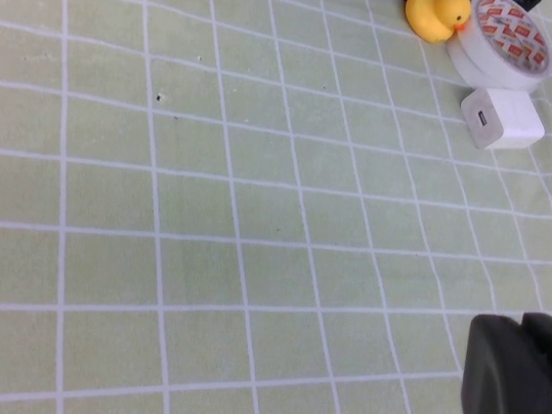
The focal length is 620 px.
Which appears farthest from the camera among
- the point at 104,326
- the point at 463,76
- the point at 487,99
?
the point at 463,76

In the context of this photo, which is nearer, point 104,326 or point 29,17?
point 104,326

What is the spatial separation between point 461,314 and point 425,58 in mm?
223

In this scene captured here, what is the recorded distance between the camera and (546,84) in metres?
0.601

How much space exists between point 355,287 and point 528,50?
12.43 inches

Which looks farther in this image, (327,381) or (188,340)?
(327,381)

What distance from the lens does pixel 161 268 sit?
1.065 ft

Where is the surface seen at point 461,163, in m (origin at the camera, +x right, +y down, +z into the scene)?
(0.145, -0.034, 0.484)

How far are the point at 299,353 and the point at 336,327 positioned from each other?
3.1 cm

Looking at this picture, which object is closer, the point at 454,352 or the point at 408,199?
the point at 454,352

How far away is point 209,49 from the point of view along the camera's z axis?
16.02 inches

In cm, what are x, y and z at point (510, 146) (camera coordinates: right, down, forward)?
(19.2, -5.0, 50.9)

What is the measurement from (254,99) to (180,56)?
0.178 ft

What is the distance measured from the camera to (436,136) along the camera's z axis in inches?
19.01

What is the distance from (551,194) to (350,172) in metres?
0.206

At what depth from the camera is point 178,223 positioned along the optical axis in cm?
34.0

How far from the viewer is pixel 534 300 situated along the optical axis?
45.4 centimetres

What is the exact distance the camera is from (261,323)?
0.339m

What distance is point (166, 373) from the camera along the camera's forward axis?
302 millimetres

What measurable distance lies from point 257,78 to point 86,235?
16.7 centimetres

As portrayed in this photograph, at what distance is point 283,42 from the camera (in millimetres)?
445

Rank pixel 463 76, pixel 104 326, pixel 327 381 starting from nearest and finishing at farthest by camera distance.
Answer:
pixel 104 326
pixel 327 381
pixel 463 76

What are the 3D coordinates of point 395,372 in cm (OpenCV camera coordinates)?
(7.1, 9.8, 36.8)
